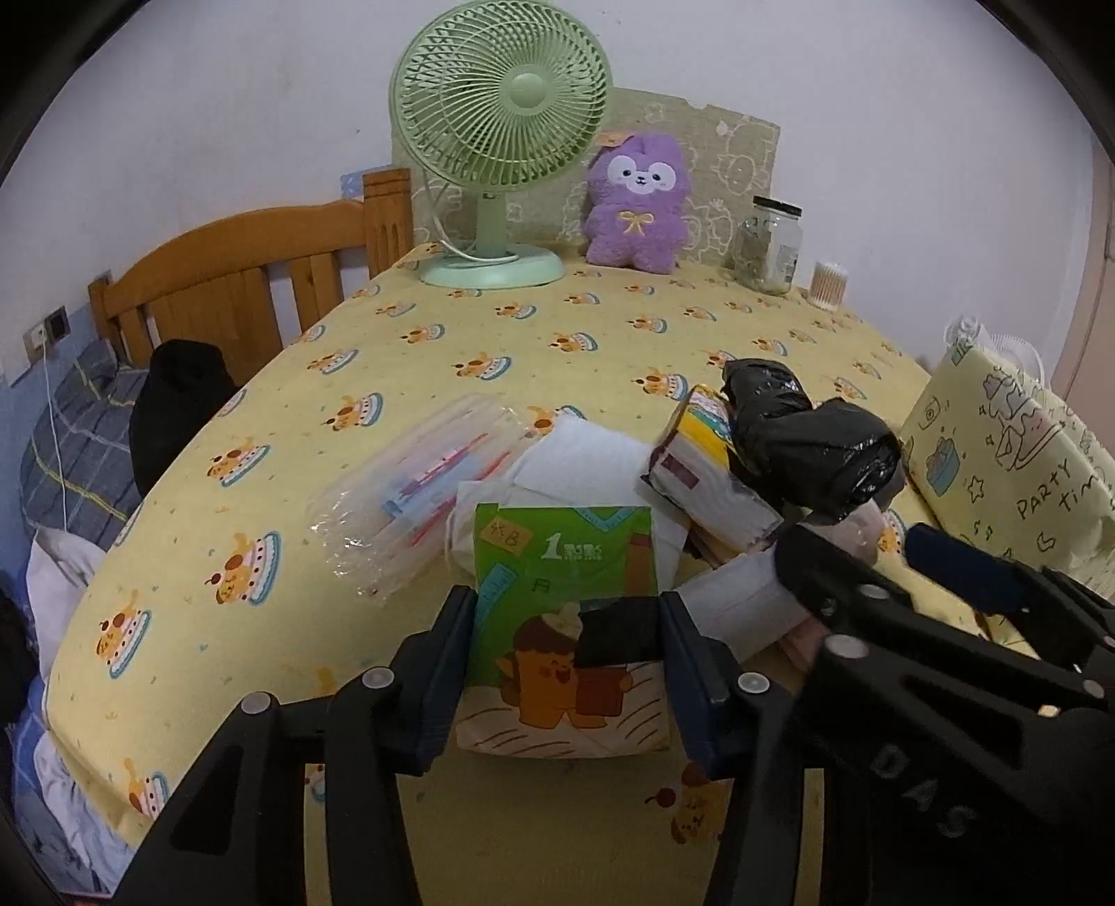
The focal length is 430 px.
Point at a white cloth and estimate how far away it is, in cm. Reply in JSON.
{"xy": [582, 463], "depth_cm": 16.2}
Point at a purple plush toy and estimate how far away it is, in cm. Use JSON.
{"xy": [640, 180], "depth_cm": 44.8}
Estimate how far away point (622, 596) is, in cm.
10.3
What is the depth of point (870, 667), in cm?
4.9
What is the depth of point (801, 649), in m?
0.122
